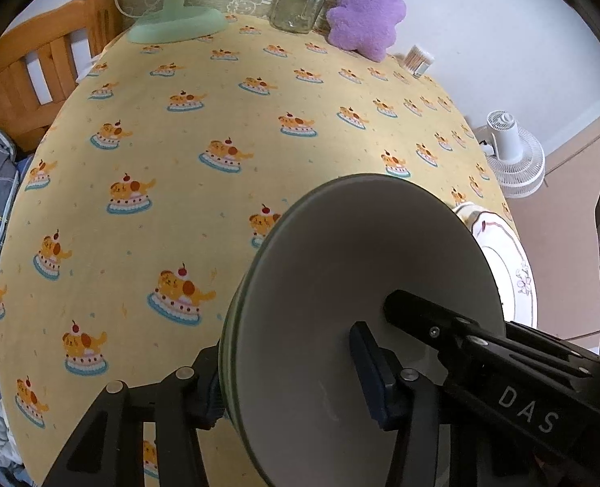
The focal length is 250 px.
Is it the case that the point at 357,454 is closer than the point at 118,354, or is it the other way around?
the point at 357,454

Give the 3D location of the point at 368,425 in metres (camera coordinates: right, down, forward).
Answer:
(0.035, 0.091, 0.098)

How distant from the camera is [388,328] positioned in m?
0.125

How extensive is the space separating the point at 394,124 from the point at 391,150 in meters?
0.063

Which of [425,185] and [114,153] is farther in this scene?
[425,185]

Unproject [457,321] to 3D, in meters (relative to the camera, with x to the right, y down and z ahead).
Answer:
(0.066, 0.031, 0.085)

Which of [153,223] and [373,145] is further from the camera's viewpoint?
[373,145]

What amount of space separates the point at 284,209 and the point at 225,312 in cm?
8.9

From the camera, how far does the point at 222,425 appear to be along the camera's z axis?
4.71 inches

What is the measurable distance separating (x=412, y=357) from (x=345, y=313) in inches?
1.95

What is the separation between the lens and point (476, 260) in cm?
10.0

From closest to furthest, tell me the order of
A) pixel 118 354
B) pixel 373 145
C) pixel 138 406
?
1. pixel 138 406
2. pixel 118 354
3. pixel 373 145

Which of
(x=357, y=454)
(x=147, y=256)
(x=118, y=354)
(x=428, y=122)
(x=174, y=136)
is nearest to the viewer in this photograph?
(x=357, y=454)

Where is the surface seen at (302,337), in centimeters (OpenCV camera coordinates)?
(0.1, 4.1, 10.5)

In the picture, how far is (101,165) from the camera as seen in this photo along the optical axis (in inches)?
5.97

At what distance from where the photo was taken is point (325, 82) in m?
0.285

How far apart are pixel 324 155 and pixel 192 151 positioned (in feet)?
0.392

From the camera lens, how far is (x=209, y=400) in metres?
0.065

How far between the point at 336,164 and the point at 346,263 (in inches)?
5.59

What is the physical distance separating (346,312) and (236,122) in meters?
0.192

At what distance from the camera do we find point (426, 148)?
30.2 cm

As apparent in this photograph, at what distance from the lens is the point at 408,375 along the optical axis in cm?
7.2

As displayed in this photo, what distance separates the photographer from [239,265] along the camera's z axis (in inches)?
6.43
